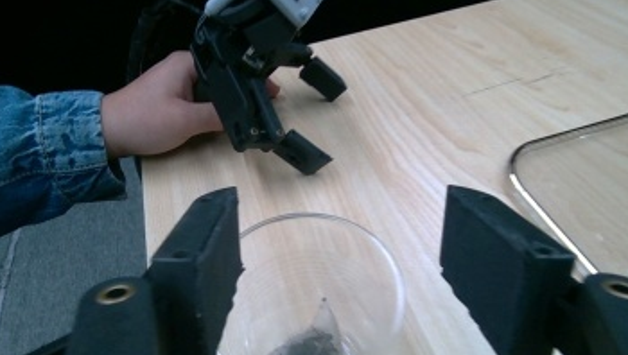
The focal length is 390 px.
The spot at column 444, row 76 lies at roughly 38.0 centimeters from the camera.
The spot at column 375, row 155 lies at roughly 31.2 centimeters from the camera.
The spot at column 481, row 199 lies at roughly 9.2 centimeters from the camera.
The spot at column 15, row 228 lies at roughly 28.8 centimeters from the camera.
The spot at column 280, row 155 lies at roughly 28.4 centimeters from the camera.
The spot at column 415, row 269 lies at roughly 23.9 centimeters from the camera.
